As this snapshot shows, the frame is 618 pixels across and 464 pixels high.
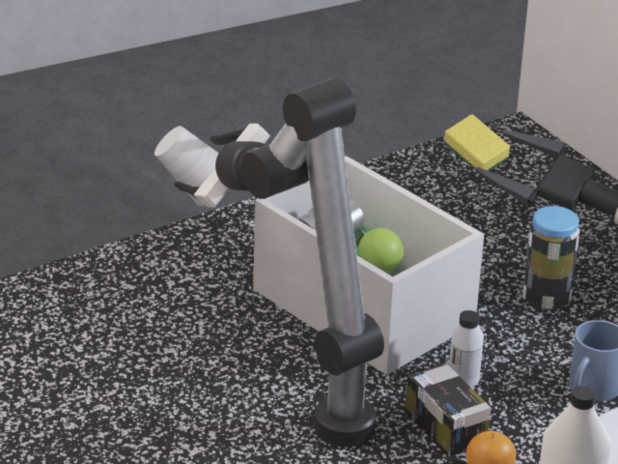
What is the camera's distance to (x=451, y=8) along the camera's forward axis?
5.541m

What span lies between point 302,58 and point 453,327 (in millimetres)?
2138

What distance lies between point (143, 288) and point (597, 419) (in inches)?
37.01

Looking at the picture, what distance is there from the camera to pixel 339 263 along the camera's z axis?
289.2cm

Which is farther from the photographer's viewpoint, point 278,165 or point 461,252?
point 461,252

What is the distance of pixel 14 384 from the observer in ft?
10.220

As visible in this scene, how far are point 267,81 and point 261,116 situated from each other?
0.563ft

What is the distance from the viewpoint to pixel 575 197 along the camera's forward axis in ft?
10.946

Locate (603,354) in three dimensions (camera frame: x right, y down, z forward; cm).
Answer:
(43.6, 18.1, 308.0)

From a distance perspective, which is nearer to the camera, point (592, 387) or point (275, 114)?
point (592, 387)

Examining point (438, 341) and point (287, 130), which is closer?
point (287, 130)

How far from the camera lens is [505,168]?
12.053ft

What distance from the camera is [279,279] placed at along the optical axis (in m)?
3.279

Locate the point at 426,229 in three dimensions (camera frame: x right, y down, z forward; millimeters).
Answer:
(184, -4, 3268)

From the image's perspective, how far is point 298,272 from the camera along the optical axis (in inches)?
127.30

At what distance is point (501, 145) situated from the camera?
3.407 meters

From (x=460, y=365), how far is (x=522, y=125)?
801 millimetres

